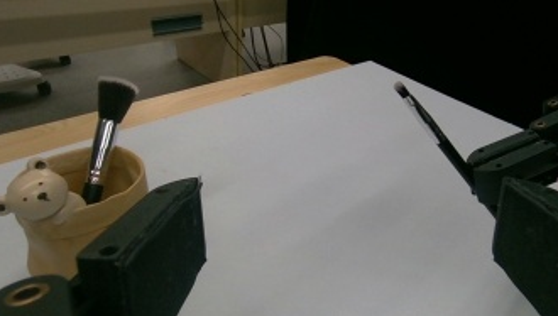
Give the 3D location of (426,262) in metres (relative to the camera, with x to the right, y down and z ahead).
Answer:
(0.126, 0.089, 0.299)

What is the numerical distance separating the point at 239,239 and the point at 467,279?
0.633 feet

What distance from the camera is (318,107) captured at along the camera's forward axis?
0.519 meters

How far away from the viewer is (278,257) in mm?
298

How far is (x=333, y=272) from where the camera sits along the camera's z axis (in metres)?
0.287

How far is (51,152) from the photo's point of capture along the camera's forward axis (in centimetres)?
39.5

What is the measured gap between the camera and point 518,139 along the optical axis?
0.186 metres

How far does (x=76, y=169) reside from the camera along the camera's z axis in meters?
0.273

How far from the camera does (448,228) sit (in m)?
0.332

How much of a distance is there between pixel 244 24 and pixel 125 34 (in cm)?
52.4

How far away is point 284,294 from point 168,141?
0.238m

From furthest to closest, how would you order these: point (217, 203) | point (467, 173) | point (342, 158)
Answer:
point (342, 158) > point (217, 203) > point (467, 173)

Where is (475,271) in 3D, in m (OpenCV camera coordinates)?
(0.167, 0.096, 0.292)

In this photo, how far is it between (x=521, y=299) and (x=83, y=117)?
0.523 metres

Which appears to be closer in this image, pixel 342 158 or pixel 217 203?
pixel 217 203

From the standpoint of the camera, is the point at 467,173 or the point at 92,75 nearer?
the point at 467,173

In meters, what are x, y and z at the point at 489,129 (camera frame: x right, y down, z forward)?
(0.298, -0.041, 0.496)

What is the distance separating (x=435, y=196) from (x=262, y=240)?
18.9 centimetres

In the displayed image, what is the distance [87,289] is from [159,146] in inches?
14.52

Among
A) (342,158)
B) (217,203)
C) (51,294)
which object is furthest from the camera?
(342,158)

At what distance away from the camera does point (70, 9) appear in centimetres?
129.3

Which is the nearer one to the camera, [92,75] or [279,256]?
[279,256]

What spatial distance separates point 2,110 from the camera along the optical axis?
163.4 cm
